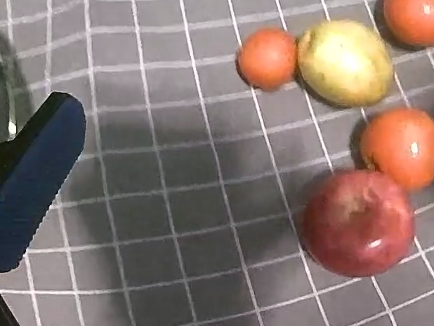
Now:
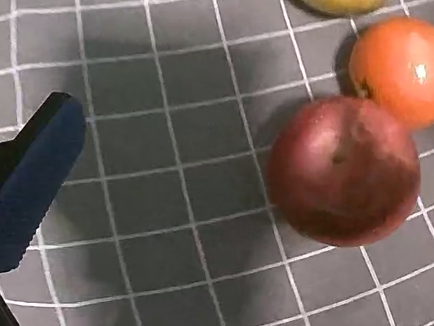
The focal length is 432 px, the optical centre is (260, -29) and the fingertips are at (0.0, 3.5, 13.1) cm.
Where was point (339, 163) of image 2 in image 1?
[354, 215]
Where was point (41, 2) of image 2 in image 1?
[116, 101]
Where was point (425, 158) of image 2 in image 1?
[420, 214]
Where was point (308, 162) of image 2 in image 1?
[330, 214]
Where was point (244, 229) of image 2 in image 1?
[279, 270]
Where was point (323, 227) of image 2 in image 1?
[342, 261]
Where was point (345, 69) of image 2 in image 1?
[357, 148]
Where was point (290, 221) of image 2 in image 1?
[317, 260]
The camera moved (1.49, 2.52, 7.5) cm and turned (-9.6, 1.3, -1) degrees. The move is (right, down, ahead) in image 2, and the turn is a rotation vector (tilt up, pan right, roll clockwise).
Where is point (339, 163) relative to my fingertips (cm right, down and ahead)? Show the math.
Match in image 1: (354, 215)
Lens distortion: too large to triangulate
Depth ≈ 16.9 cm
Right of the camera ≈ 3.4 cm
Down from the camera ≈ 8.2 cm
From the fingertips = (right, down, depth) − fingertips = (3.4, 8.2, 16.9) − (0.0, 3.5, 13.1) = (3.4, 4.7, 3.8) cm
Would the fingertips close on that exact spot? no
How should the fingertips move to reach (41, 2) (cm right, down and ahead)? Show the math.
Match in image 1: (116, 101)
Lens distortion: too large to triangulate
Depth ≈ 22.6 cm
Right of the camera ≈ -12.7 cm
Down from the camera ≈ 1.8 cm
From the fingertips = (right, down, depth) − fingertips = (-12.7, 1.8, 22.6) − (0.0, 3.5, 13.1) = (-12.7, -1.7, 9.5) cm
Would the fingertips close on that exact spot? no
